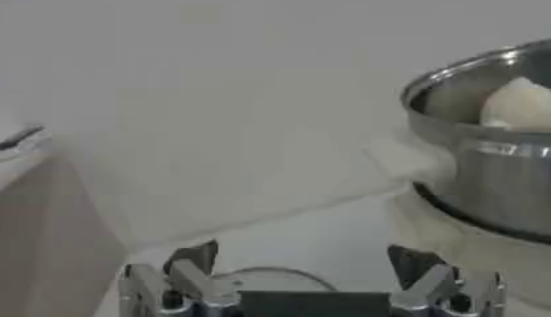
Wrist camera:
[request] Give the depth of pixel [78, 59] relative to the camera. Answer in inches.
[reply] about 25.3 in
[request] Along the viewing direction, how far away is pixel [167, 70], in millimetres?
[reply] about 651 mm
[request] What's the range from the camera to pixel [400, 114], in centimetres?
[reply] about 67.3 cm
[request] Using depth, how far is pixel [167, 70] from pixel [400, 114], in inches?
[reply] about 14.2 in
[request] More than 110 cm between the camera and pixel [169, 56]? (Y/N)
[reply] N
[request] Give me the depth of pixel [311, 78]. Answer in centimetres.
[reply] about 65.5 cm
